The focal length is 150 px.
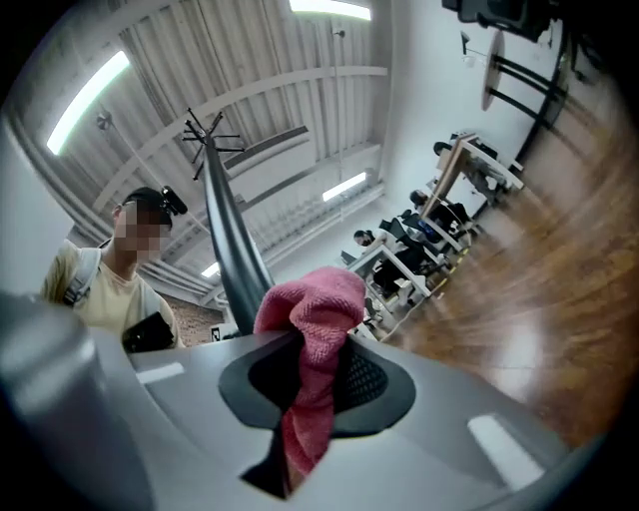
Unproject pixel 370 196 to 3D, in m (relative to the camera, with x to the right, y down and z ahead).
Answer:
(1.372, -1.517, 3.890)

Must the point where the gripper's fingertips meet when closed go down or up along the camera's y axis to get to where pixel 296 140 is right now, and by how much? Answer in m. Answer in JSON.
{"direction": "up", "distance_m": 1.759}

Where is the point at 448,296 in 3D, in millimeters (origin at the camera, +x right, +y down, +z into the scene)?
(898, 320, 849)

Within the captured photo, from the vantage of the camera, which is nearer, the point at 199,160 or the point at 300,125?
the point at 199,160

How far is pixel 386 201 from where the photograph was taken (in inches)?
166.49

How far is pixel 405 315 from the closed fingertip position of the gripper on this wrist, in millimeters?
1641

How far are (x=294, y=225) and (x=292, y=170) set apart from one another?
1706 mm

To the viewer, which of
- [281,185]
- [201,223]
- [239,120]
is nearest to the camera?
[239,120]

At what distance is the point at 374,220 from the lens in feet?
14.120

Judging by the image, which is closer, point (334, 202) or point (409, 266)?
point (409, 266)

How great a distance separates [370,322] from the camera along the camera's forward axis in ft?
7.730

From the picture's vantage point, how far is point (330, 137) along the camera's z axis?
2.579 metres

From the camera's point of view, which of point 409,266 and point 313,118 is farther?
point 313,118

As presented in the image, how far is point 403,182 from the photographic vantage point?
327.4cm

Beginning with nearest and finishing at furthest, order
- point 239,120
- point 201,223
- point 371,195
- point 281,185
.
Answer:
point 239,120 → point 201,223 → point 281,185 → point 371,195

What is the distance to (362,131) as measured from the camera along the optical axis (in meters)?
2.835

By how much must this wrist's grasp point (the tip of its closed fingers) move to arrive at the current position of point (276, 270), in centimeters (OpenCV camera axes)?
(-121.5, 48.2, 390.0)

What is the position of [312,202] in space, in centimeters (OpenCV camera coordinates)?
(-22.0, -122.9, 365.0)

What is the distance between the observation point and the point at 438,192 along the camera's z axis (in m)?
1.440

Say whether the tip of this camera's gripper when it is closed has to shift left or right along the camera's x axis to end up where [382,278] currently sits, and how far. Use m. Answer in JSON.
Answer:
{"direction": "right", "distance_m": 0.759}

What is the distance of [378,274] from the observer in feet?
5.847

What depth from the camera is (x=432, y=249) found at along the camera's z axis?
2.782 meters

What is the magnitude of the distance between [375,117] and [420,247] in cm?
309.2

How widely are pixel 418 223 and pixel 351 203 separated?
183.0 centimetres

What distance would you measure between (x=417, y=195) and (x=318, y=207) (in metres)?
2.533

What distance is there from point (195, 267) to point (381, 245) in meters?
3.719

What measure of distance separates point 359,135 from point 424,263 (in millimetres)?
3082
